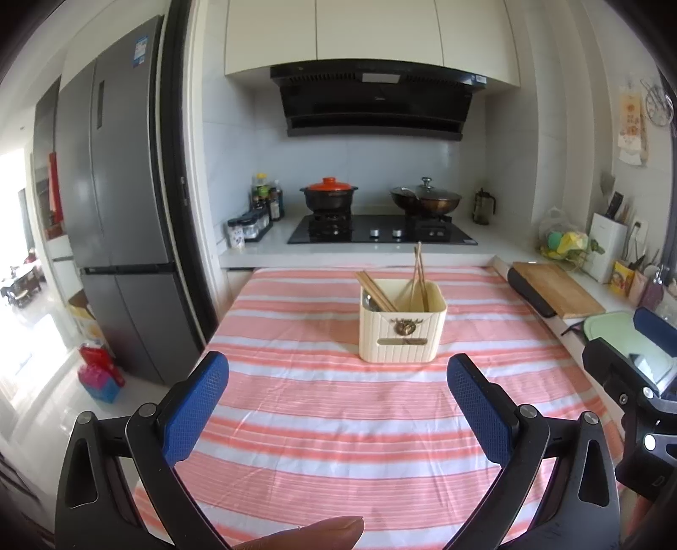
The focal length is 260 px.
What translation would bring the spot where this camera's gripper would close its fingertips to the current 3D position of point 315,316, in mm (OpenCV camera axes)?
(-52, 56, 513)

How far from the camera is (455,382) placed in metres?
0.098

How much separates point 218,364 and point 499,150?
1.448m

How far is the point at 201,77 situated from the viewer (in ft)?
1.940

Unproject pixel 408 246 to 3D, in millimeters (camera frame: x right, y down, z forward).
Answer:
(263, -124, 925)

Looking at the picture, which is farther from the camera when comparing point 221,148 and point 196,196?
point 221,148

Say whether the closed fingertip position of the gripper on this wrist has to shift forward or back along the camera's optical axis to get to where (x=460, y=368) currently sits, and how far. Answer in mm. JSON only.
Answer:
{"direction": "back", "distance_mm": 35}

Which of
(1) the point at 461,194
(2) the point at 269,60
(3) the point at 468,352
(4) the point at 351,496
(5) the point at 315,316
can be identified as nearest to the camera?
(4) the point at 351,496

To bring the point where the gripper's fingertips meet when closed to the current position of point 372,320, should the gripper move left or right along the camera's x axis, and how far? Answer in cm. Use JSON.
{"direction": "right", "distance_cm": 6.6}

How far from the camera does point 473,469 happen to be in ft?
0.894

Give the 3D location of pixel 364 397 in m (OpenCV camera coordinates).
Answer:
(0.049, 0.207, 0.425)

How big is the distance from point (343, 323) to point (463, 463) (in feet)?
1.348

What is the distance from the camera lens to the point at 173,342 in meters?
1.050

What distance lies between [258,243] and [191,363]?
0.691 m

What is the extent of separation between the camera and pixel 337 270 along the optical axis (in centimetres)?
87.2

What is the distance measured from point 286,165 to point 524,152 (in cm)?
118.1

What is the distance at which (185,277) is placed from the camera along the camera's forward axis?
34.33 inches

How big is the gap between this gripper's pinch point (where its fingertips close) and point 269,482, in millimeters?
307

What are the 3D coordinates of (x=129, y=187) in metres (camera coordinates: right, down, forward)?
(-0.791, -0.356, 0.721)

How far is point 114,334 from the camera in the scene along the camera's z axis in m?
1.097

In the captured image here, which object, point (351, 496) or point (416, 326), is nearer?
point (351, 496)

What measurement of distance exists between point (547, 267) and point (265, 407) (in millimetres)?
943

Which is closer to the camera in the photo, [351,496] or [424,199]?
[351,496]

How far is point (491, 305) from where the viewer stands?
0.648m

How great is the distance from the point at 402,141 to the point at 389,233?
57.7 cm

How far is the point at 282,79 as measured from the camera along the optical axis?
810mm

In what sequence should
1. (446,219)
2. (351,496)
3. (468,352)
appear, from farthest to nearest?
(446,219) → (468,352) → (351,496)
